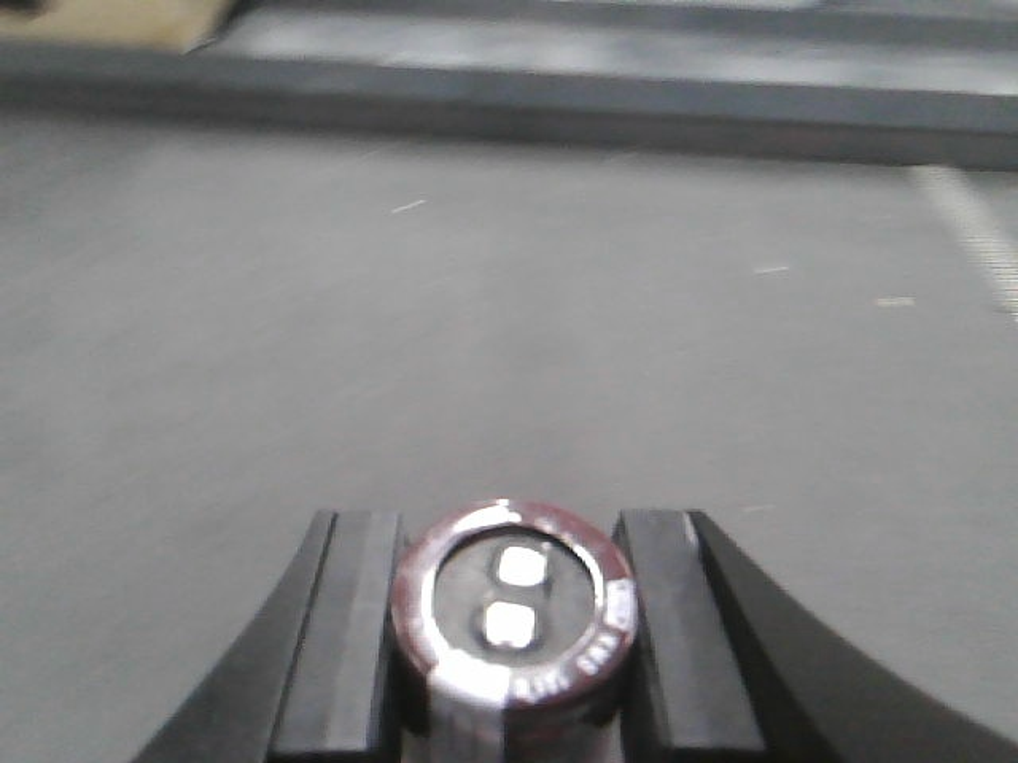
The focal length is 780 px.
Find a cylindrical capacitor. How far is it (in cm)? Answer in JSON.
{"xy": [514, 595], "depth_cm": 9.3}
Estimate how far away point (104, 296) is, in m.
0.59
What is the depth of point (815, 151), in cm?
77.1
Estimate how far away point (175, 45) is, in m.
0.72
